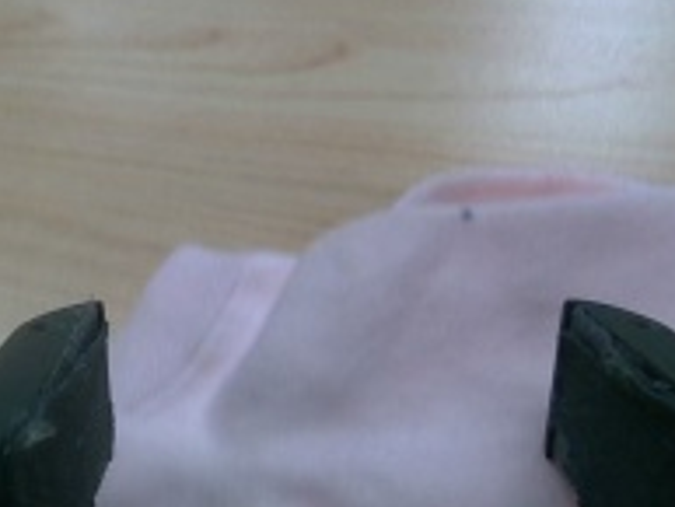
- farther object (the spot at 64,267 | the spot at 347,15): The spot at 347,15
- closer one (the spot at 75,5, the spot at 117,120): The spot at 117,120
- estimated 3D distance, the spot at 190,68 to the spot at 484,15: 7.4 centimetres
- depth at the spot at 484,15: 19.9 centimetres
- the spot at 190,68 distance from viewpoint: 19.0 centimetres
- lens-to-spot at 113,26 distance: 20.2 centimetres
- the spot at 113,26 / the spot at 75,5 distance: 1.6 centimetres
